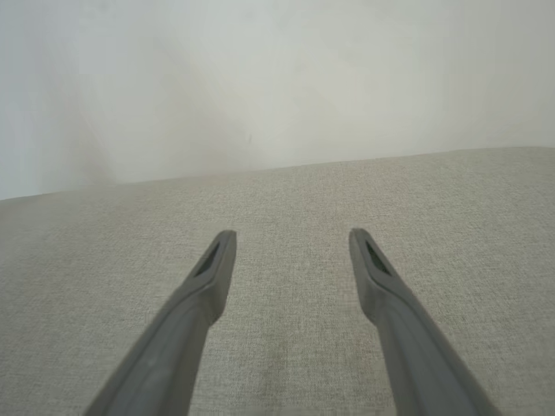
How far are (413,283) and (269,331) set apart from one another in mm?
105

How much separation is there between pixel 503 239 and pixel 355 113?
1.202 feet

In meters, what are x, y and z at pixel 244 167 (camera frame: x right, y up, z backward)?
(-0.066, 0.082, -0.595)

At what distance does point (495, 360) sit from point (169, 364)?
17.0 cm

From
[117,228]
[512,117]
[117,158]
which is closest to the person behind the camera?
[117,228]

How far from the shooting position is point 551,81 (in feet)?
1.444

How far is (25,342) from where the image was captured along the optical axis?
0.669 ft

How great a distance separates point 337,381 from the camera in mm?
145

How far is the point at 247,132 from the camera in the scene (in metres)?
0.559

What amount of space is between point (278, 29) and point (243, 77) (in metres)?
0.094

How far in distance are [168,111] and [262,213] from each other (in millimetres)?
375

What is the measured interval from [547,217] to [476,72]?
0.345 meters

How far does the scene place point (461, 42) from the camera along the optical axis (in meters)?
0.439

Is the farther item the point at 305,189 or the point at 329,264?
the point at 305,189

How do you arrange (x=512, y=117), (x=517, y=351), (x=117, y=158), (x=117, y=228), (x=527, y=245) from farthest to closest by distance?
(x=117, y=158), (x=512, y=117), (x=117, y=228), (x=527, y=245), (x=517, y=351)

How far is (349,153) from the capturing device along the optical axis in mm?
550

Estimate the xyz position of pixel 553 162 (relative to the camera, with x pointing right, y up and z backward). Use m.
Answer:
(0.339, 0.058, -0.315)

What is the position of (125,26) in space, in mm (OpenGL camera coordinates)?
(-249, 298, -499)

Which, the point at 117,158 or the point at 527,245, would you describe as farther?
the point at 117,158

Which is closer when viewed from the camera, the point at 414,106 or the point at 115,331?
the point at 115,331

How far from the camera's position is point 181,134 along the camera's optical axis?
22.79 inches

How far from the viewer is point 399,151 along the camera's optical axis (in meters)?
0.534

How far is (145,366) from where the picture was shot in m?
0.059
